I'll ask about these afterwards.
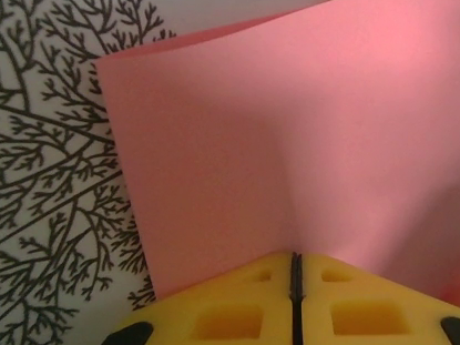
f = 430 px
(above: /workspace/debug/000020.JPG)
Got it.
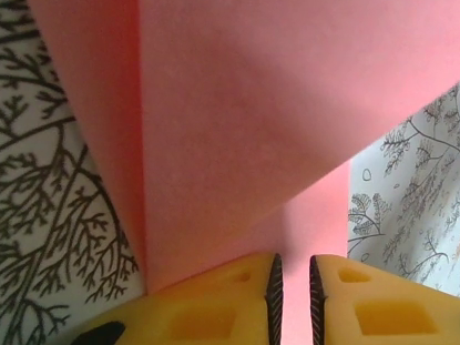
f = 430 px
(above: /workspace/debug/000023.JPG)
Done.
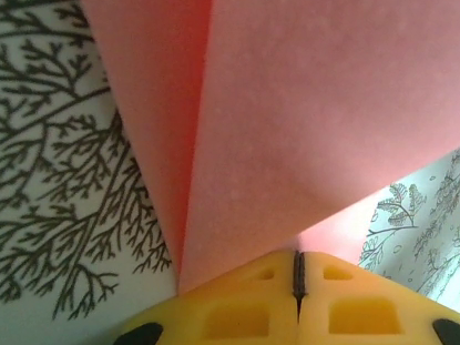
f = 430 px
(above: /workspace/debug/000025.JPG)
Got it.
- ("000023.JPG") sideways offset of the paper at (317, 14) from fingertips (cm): right by 0.4
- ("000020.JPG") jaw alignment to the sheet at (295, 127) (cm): left by 0.0, then up by 3.3
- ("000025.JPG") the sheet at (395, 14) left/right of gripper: right
